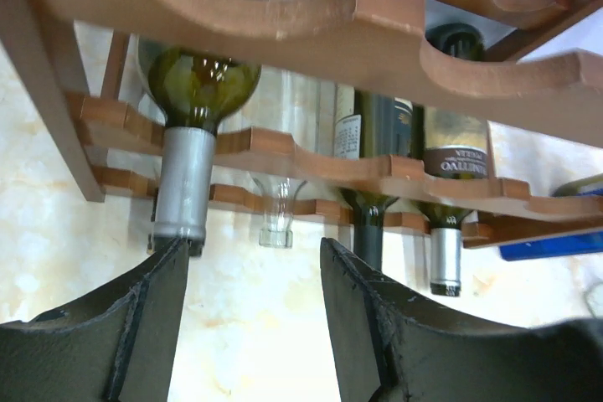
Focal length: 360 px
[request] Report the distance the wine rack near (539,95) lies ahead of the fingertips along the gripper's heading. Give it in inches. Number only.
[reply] 1.6
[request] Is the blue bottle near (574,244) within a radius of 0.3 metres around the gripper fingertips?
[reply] no
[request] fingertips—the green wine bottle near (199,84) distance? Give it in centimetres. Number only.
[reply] 9.1
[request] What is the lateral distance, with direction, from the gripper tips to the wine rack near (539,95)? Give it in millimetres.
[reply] 111 right
